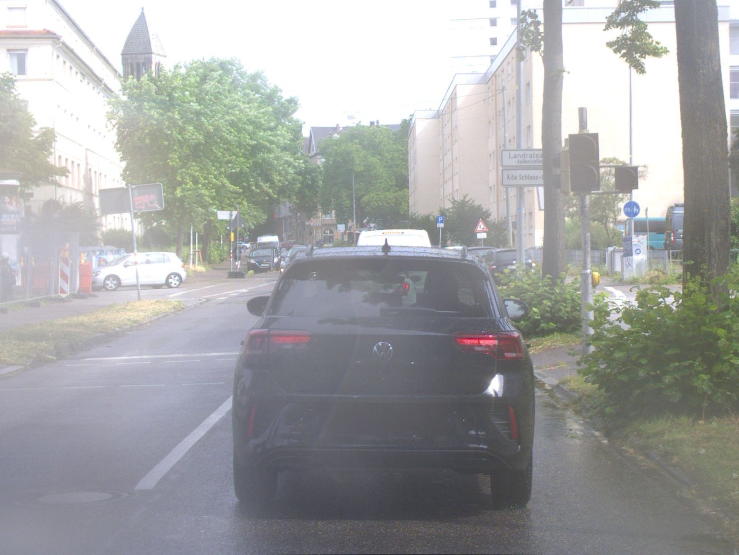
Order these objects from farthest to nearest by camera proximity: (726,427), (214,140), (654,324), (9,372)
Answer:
(214,140) > (9,372) > (654,324) > (726,427)

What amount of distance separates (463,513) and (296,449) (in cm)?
97

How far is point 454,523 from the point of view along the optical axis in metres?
8.73

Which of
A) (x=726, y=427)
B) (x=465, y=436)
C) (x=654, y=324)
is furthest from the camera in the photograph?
(x=654, y=324)

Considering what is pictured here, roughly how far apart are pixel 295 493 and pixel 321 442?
314 millimetres

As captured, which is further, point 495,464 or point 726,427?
point 726,427

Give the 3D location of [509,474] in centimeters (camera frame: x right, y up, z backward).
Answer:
(76, -107, -863)

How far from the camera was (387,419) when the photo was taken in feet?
28.1

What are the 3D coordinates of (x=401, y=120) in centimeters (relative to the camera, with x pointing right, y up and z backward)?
(62, 300, -3061)

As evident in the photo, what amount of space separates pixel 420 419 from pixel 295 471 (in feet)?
2.46

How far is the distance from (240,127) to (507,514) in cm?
7072

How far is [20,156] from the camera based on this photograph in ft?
180

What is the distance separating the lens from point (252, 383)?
8.67 metres

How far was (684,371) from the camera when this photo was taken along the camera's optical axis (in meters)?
12.8

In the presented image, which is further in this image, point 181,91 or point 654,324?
point 181,91

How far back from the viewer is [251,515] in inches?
341

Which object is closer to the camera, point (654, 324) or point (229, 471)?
point (229, 471)

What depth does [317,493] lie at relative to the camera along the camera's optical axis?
8.65 m

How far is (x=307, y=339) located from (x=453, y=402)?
2.84 feet

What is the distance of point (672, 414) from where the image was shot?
1292cm

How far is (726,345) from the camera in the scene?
1289 centimetres

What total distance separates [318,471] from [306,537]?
37 centimetres

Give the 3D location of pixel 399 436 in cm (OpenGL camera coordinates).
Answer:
(16, -85, -855)
